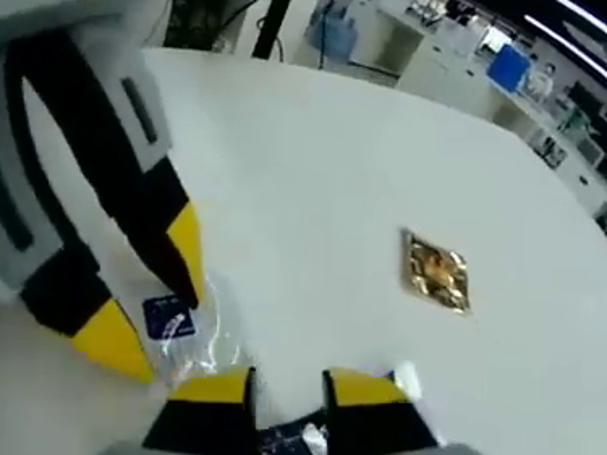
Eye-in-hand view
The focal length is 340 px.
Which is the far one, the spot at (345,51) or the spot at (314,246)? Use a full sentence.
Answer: In terms of distance to the camera, between the spot at (345,51) and the spot at (314,246) the larger belongs to the spot at (345,51).
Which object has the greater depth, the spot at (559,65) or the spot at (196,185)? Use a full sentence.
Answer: As for the spot at (559,65) and the spot at (196,185), the farther away is the spot at (559,65).
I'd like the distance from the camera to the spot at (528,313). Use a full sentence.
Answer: The range from the camera to the spot at (528,313) is 0.255 meters.
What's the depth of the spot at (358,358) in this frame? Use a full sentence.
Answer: The image puts the spot at (358,358) at a depth of 0.166 meters.
